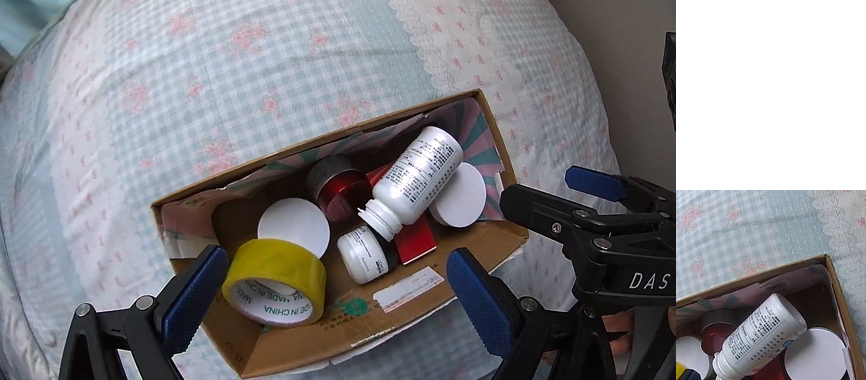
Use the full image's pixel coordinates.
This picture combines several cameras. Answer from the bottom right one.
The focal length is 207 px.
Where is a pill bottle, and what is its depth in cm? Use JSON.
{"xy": [761, 339], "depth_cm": 18.8}
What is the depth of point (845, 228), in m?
0.25
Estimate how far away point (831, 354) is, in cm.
20.8
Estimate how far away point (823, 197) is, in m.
0.26
